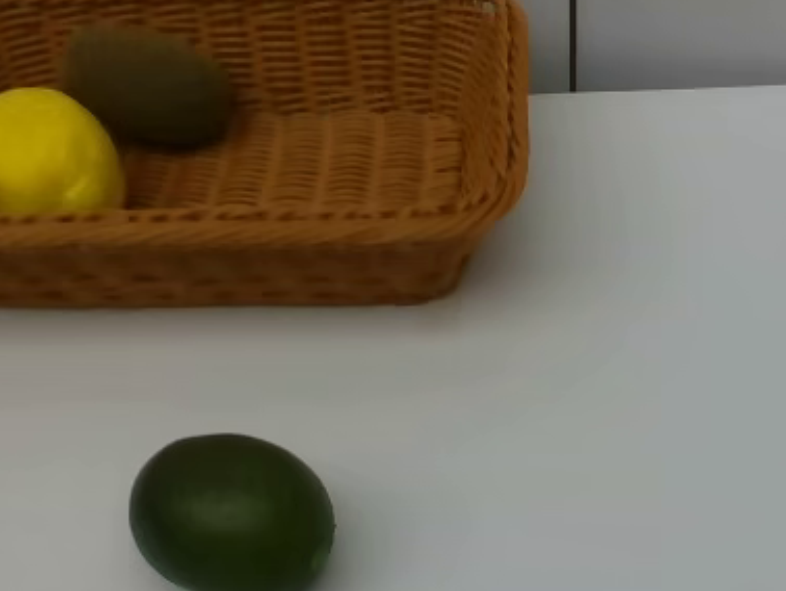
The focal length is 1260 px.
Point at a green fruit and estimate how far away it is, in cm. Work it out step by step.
Pixel: (229, 512)
Edge pixels: (136, 485), (329, 549)
Apparent span = √((329 - 136)² + (549 - 485)²) = 203 px
Real span ≈ 7.0 cm
Depth = focal length · real span / apparent span = 1260 · 7.0 / 203 = 43.4 cm
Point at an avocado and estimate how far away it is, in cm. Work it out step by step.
Pixel: (150, 88)
Edge pixels: (134, 139), (160, 34)
Apparent span = √((160 - 134)² + (139 - 34)²) = 108 px
Real span ≈ 5.2 cm
Depth = focal length · real span / apparent span = 1260 · 5.2 / 108 = 60.7 cm
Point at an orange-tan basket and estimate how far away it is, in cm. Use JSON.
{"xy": [373, 155], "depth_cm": 65.2}
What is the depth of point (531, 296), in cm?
57.2
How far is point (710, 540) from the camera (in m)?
0.48
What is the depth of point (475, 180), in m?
0.60
